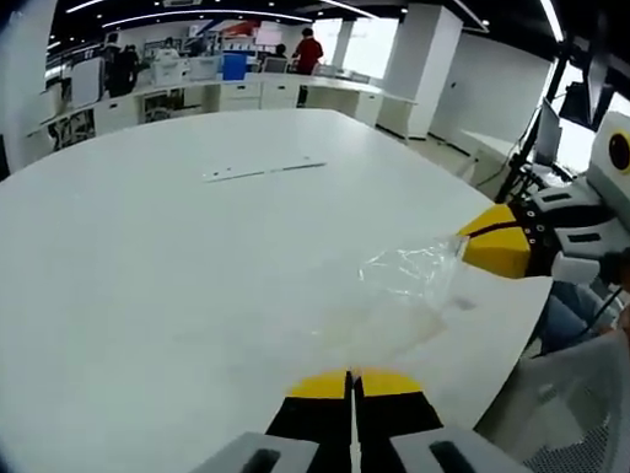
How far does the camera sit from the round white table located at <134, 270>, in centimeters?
29.4 cm.
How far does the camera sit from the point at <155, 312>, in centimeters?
25.6 cm.
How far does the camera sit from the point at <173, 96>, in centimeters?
326.8 cm.
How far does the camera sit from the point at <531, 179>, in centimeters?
59.1 cm.
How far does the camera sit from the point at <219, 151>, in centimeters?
60.8 cm.
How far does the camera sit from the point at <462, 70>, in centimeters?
345.0 cm.
